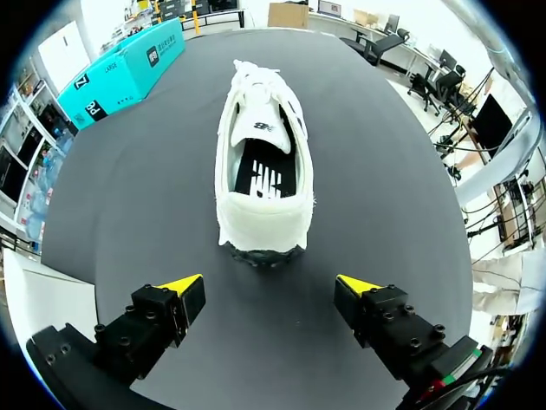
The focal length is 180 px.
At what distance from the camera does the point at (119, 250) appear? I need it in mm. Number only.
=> 176
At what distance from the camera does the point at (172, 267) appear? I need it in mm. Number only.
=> 176
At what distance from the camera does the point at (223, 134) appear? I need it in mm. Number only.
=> 143
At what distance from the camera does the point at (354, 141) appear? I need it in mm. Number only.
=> 261
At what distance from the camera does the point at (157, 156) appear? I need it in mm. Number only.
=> 233
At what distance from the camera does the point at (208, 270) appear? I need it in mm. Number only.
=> 179
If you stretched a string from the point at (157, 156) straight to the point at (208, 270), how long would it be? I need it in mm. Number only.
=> 188
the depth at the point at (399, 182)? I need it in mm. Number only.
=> 238
